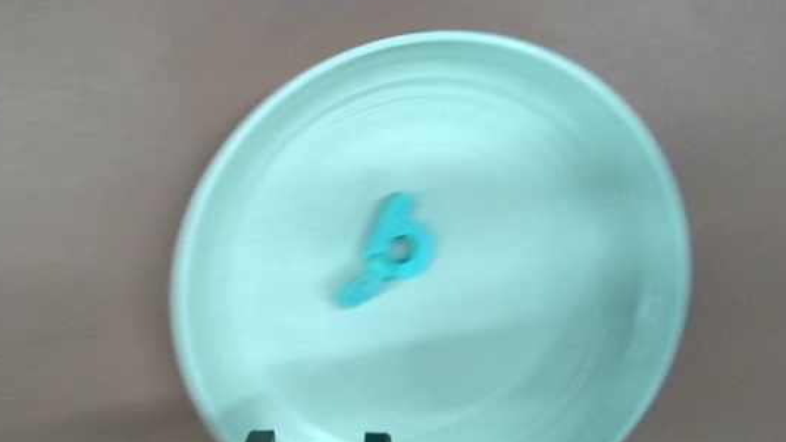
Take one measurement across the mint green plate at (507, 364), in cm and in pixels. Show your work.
Actual size ~ 19.5 cm
Edge pixels: (194, 196), (679, 335)
Apparent size = sqrt((679 - 194)**2 + (335 - 196)**2) = 505 px
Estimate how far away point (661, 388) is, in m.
0.261
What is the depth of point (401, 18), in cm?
21.7
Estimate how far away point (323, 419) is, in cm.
24.1
